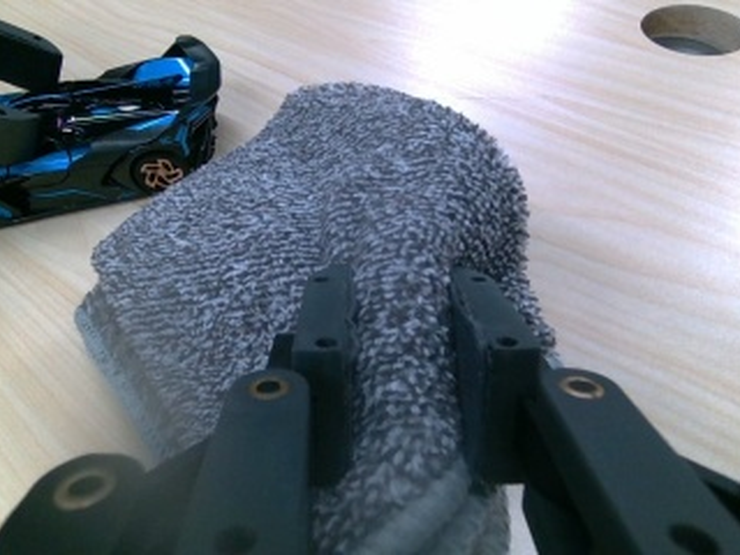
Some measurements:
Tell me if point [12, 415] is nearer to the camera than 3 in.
No
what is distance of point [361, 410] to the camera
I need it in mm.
The depth is 76 mm.
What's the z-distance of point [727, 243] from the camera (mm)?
Depth: 180 mm.
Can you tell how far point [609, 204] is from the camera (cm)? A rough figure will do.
Around 19 cm.
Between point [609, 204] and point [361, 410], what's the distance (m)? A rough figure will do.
~0.16 m
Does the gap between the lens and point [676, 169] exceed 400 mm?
No
